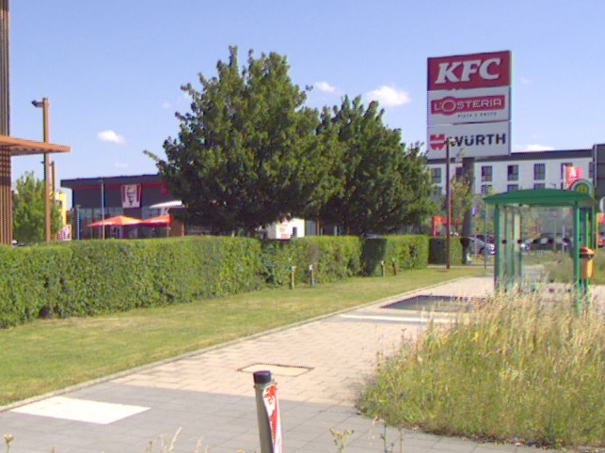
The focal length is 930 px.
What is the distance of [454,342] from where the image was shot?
473 inches

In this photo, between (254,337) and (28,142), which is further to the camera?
(28,142)

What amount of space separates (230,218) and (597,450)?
18.8 m

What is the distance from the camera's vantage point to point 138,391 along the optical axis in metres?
9.64

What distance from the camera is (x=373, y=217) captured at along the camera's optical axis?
1392 inches

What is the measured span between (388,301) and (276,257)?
4910 mm

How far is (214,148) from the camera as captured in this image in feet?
84.4

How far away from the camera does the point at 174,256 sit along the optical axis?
20.4 metres

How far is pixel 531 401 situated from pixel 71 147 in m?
19.3

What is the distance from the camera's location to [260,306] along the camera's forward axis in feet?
65.9

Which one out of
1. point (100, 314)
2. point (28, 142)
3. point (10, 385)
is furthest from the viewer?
point (28, 142)

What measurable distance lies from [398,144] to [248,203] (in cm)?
1145

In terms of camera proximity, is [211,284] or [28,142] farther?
[28,142]

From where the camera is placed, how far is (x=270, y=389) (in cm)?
1006

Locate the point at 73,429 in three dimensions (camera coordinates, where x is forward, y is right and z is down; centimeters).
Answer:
(768, -191, 165)

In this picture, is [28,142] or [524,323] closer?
[524,323]

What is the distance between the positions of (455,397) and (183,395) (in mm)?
2671

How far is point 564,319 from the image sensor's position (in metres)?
12.9

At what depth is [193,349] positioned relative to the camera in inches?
507

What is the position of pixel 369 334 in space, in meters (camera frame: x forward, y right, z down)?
(15.72, 1.02, 1.69)

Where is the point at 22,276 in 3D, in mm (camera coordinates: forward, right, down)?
(15169, -4672, 791)

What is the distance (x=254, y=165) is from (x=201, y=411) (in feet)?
56.1

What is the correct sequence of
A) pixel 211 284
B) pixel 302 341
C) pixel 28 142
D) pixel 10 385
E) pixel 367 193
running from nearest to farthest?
pixel 10 385 < pixel 302 341 < pixel 211 284 < pixel 28 142 < pixel 367 193
